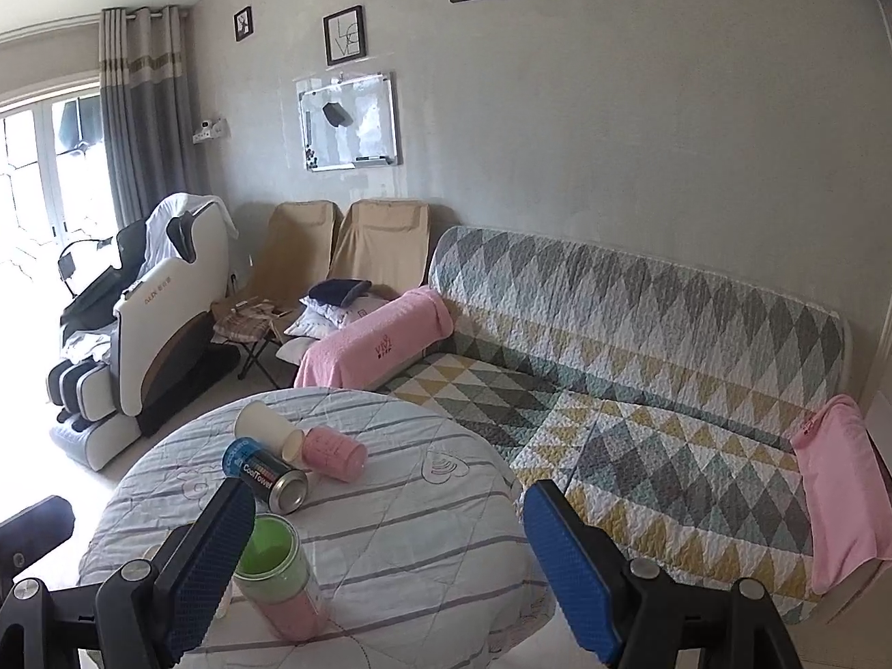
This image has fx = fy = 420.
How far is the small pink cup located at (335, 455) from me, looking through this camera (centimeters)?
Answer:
It's roughly 52.5 cm from the lens.
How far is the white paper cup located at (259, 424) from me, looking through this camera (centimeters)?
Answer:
It's roughly 58.1 cm from the lens.
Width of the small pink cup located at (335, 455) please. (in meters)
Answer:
Around 0.058 m across.
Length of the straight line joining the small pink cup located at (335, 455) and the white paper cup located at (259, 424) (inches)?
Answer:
I'd say 5.2 in.
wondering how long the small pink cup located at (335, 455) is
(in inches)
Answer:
It's 3.3 in long.
